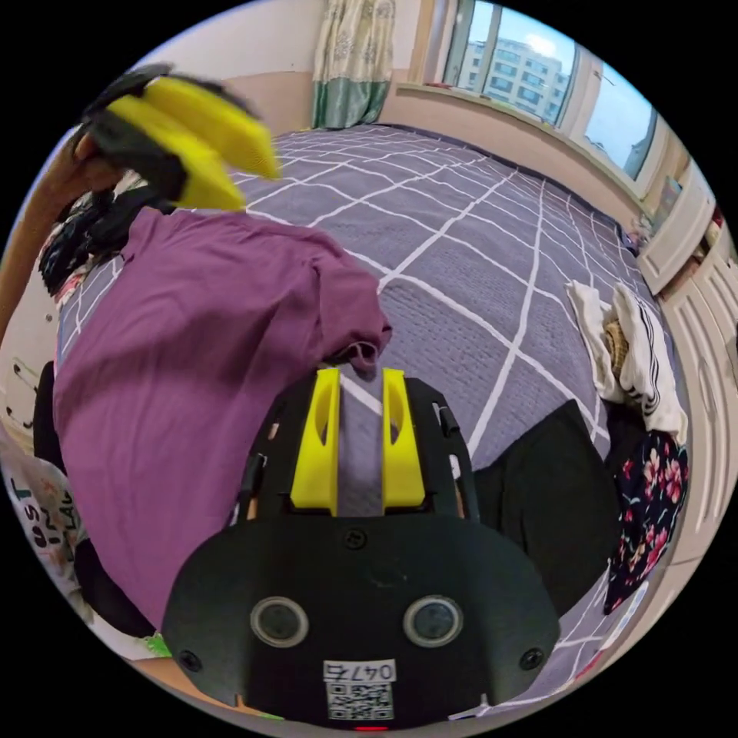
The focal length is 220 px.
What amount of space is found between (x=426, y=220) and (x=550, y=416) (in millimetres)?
388

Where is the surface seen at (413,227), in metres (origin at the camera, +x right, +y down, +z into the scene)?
(0.083, -0.262, 0.329)

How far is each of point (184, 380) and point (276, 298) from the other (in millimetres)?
148

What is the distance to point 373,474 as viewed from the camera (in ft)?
0.584

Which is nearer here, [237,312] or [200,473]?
[200,473]

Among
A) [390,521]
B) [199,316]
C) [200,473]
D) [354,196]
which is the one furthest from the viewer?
[354,196]

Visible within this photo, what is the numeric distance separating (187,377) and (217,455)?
0.103 m

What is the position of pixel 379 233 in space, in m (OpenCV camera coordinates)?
(0.022, -0.233, 0.313)

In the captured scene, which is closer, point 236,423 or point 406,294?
point 236,423

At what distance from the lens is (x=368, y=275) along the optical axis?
0.836 feet

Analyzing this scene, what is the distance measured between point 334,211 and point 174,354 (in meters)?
0.359

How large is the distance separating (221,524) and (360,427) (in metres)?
0.163

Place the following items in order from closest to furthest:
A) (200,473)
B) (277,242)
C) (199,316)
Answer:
1. (200,473)
2. (199,316)
3. (277,242)

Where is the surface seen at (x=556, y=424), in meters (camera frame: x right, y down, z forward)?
(0.220, 0.057, 0.190)

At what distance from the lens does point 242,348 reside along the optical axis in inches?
8.55

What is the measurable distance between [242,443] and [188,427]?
0.071m

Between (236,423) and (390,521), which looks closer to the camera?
(390,521)

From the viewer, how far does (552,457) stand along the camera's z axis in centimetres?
17.3

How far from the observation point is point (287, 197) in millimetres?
357

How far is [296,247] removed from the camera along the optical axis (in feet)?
0.932

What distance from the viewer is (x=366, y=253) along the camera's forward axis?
0.289 meters

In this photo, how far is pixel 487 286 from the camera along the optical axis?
0.905ft

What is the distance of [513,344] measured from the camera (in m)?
0.237
